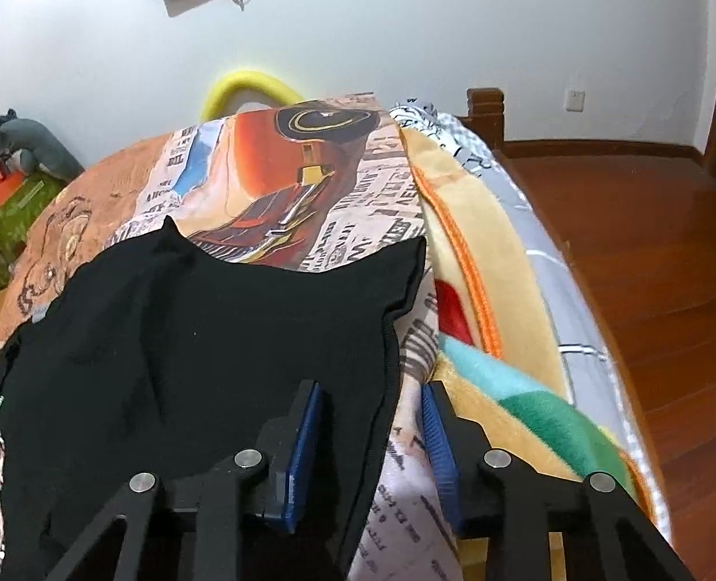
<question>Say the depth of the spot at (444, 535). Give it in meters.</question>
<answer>Around 0.080 m.</answer>
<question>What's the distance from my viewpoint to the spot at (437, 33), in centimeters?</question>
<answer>Estimated at 95.5 cm.</answer>
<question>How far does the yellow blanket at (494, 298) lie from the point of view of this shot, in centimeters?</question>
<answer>Roughly 21.7 cm.</answer>
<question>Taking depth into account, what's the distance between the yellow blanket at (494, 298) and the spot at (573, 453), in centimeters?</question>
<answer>12.3 cm</answer>
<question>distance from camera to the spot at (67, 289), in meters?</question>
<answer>The depth is 0.249 m.</answer>
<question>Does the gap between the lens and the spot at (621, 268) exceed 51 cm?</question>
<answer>yes</answer>
